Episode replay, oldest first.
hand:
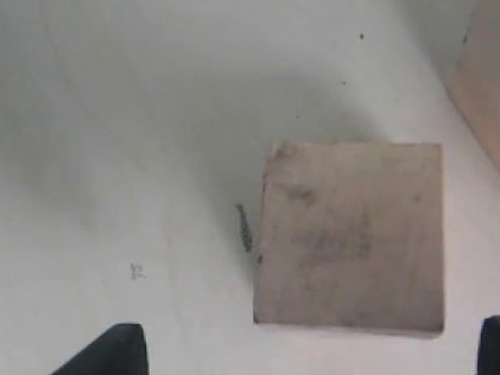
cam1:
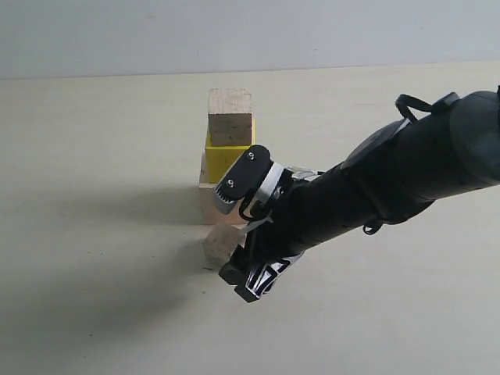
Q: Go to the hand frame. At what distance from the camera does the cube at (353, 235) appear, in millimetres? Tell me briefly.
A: 121 mm, roughly.
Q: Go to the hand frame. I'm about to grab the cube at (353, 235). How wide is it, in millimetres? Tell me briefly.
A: Roughly 38 mm.
